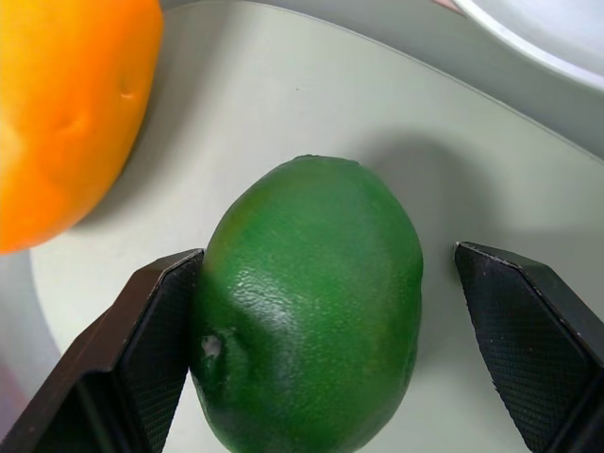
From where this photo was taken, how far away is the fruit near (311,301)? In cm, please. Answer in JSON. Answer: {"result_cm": 7}
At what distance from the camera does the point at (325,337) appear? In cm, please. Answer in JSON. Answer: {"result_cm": 7}
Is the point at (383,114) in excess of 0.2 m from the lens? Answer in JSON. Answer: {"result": false}
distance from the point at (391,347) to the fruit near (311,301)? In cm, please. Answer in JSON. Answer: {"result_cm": 2}
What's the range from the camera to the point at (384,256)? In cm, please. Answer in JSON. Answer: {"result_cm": 7}
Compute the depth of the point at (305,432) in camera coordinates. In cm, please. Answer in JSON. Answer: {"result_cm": 7}
